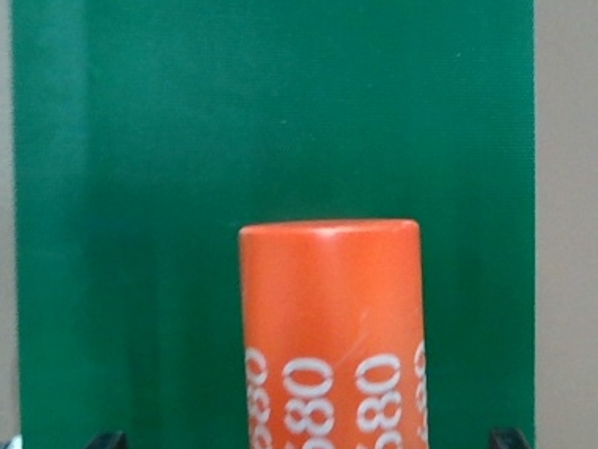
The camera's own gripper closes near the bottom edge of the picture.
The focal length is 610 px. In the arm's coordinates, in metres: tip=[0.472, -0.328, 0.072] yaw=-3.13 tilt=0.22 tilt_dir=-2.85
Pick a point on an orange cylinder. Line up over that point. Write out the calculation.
Orange cylinder: pixel (334, 396)
Where the gripper would land: (312, 444)
Error right in the picture ≈ -0.002 m
Error up in the picture ≈ 0.028 m
Picture right, in the arm's axes = (cos(yaw), sin(yaw)) = (cos(-3.13), sin(-3.13)) = (-1.000, -0.012)
Picture up, in the arm's axes = (-sin(yaw), cos(yaw)) = (0.012, -1.000)
Move = error right × picture right + error up × picture up = -0.002 × (-1.000, -0.012) + 0.028 × (0.012, -1.000) = (0.002, -0.028) m
New position = tip + move = (0.472, -0.328) + (0.002, -0.028) = (0.474, -0.356) m
Distance to move = √(0.002² + (-0.028)²) = 0.028 m
Lined up before the move (within 0.02 m)? 0.028 ≥ 0.02, so no
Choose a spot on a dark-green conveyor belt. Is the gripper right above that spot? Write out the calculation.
Dark-green conveyor belt: pixel (268, 65)
Where the gripper would land: (312, 444)
Error right in the picture ≈ -0.009 m
Error up in the picture ≈ 0.104 m
Picture right, in the arm's axes = (cos(yaw), sin(yaw)) = (cos(-3.13), sin(-3.13)) = (-1.000, -0.012)
Picture up, in the arm's axes = (-sin(yaw), cos(yaw)) = (0.012, -1.000)
Move = error right × picture right + error up × picture up = -0.009 × (-1.000, -0.012) + 0.104 × (0.012, -1.000) = (0.010, -0.104) m
New position = tip + move = (0.472, -0.328) + (0.010, -0.104) = (0.482, -0.432) m
Distance to move = √(0.010² + (-0.104)²) = 0.104 m
Lined up (within 0.02 m)? 0.104 ≥ 0.02, so no
